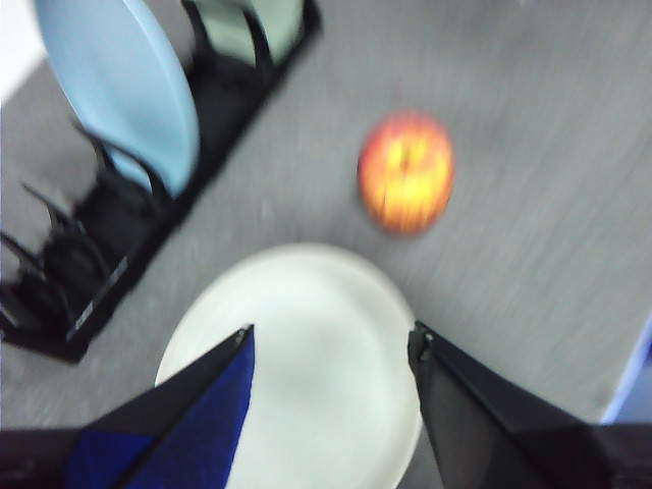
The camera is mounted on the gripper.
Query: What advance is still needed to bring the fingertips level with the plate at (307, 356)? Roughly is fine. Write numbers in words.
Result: One hundred seventy-nine millimetres.
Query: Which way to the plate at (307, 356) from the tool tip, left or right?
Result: Left.
